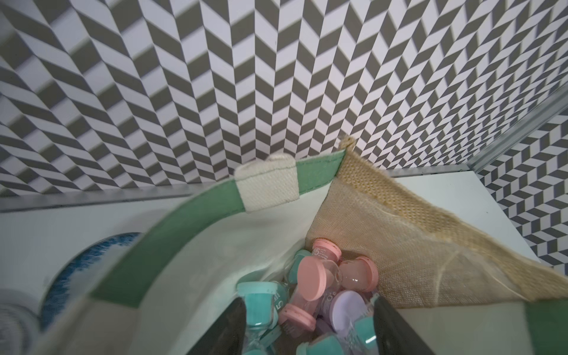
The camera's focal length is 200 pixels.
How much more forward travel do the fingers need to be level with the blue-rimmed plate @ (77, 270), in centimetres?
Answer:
10.8
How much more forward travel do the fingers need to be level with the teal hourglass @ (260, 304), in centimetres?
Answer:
6.9
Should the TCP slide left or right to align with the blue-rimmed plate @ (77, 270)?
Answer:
left
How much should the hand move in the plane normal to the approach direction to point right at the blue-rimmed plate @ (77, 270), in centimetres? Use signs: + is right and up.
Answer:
[-26.4, -10.4]
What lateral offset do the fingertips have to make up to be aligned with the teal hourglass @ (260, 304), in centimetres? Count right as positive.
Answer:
-3.7
